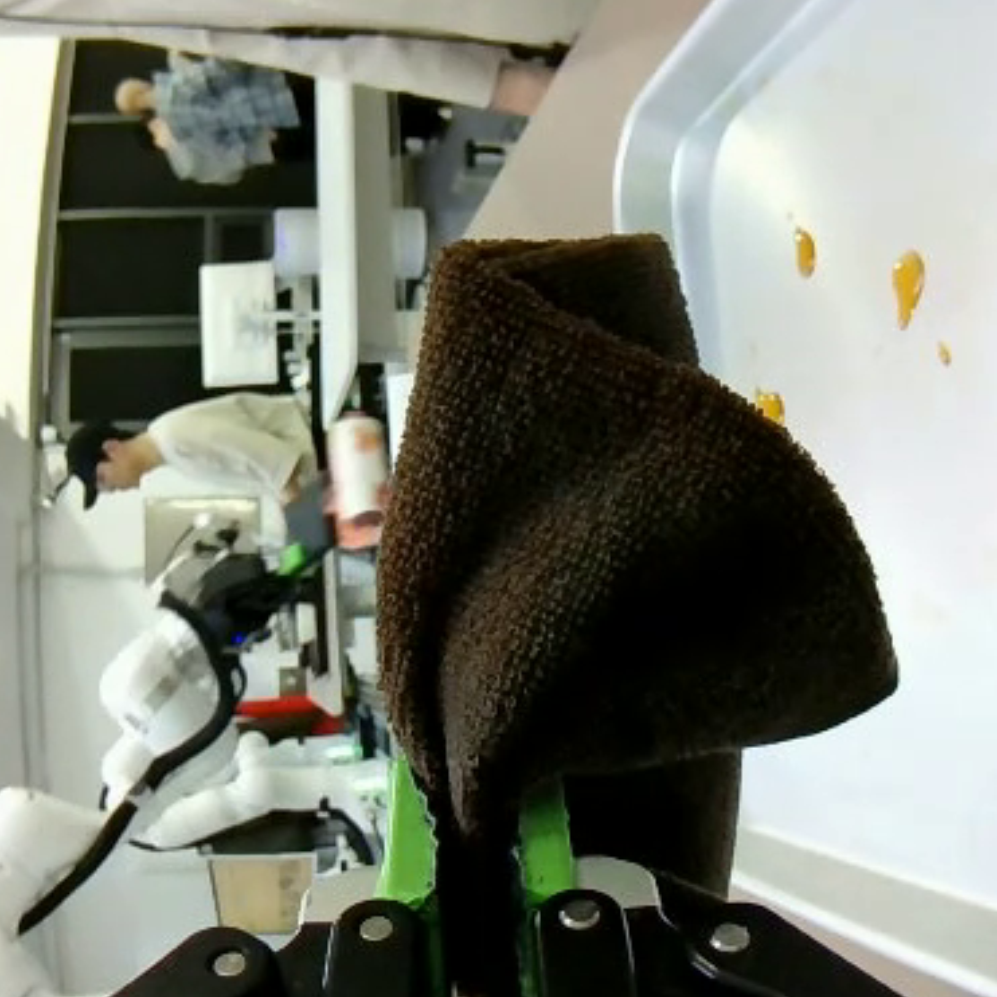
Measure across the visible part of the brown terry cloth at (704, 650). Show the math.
True size: about 6.5 cm
Opposite edges: (387, 697), (884, 624)
Size in pixels = sqrt((884 - 387)^2 + (697 - 624)^2) = 502 px
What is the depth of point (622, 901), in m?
0.106
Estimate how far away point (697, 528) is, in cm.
11.1
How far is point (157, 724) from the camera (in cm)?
108.6
